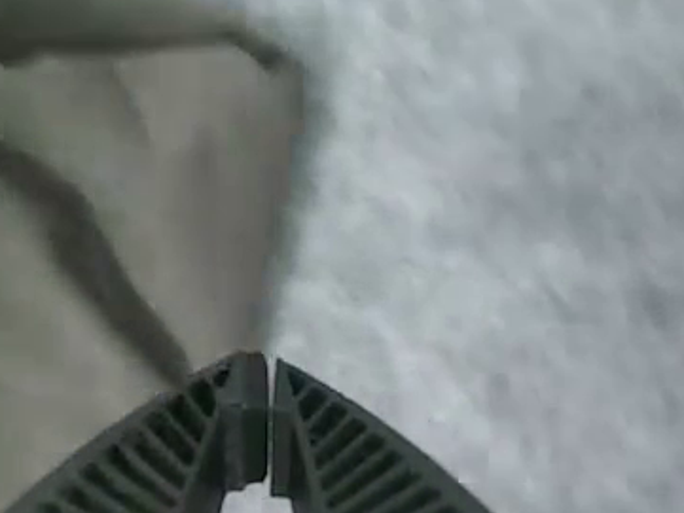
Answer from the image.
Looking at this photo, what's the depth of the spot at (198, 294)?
0.219 meters

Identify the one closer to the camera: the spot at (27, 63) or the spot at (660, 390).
the spot at (27, 63)

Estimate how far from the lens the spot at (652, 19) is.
0.218 meters

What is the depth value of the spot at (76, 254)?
0.212 meters

